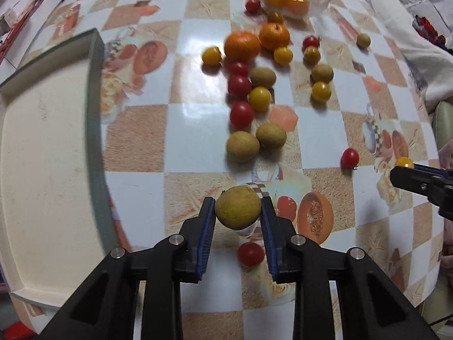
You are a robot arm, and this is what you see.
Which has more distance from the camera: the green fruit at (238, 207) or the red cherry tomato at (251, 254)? The red cherry tomato
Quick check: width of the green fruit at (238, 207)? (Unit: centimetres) 2.6 centimetres
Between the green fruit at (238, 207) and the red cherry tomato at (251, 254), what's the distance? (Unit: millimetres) 62 millimetres
